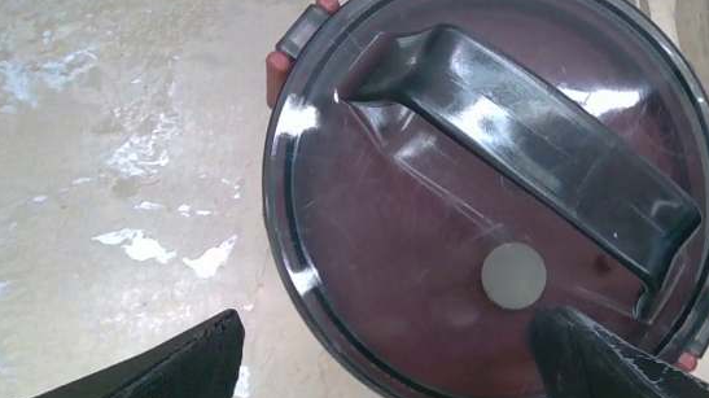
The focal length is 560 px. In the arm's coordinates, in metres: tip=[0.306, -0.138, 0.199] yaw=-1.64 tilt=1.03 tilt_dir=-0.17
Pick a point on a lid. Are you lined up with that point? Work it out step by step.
Lid: at (468, 208)
Spot straight below the gripper: (398, 314)
Gap right in the image ≈ 0.017 m
Gap up in the image ≈ 0.028 m
Image right, in the arm's axes = (cos(yaw), sin(yaw)) = (cos(-1.64), sin(-1.64)) = (-0.069, -0.998)
Image up, in the arm's axes = (-sin(yaw), cos(yaw)) = (0.998, -0.069)
Move = gap right × image right + gap up × image up = 0.017 × (-0.069, -0.998) + 0.028 × (0.998, -0.069) = (0.027, -0.019) m
New position = tip + move = (0.306, -0.138) + (0.027, -0.019) = (0.333, -0.157) m
Distance to move = √(0.027² + (-0.019)²) = 0.033 m
Lined up (within 0.02 m)? 0.033 ≥ 0.02, so no
